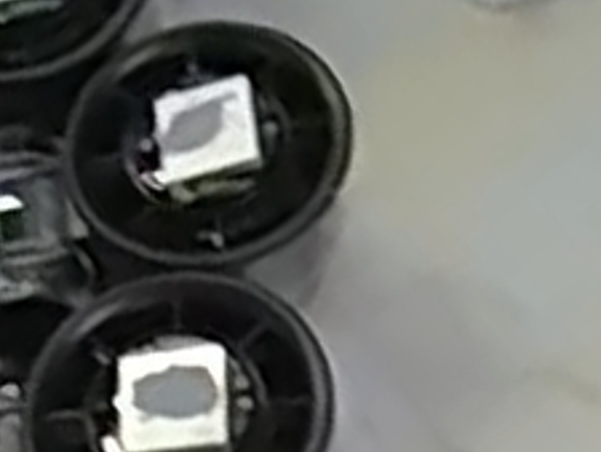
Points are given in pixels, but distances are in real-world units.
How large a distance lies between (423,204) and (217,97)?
0.230 feet

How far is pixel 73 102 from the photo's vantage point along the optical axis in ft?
1.317

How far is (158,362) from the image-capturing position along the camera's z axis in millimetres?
356

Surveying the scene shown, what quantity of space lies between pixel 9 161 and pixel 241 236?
0.198ft

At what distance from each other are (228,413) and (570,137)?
0.458 feet

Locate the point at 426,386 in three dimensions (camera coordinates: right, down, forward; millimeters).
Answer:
(27, 34, 409)

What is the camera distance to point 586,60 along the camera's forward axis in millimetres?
468

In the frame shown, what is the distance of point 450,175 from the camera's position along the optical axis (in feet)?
1.446

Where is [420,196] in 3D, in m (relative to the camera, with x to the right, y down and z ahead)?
(0.027, -0.007, 0.434)

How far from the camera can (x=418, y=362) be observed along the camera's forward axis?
41.1 cm

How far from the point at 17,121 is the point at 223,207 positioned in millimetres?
58

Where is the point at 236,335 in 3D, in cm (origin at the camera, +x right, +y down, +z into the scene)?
(-1.2, 2.1, 36.1)

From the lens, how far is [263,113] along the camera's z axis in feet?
1.263

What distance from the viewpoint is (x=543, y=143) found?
1.482 ft

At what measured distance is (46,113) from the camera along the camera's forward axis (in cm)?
40.8

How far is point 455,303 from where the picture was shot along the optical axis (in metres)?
0.420
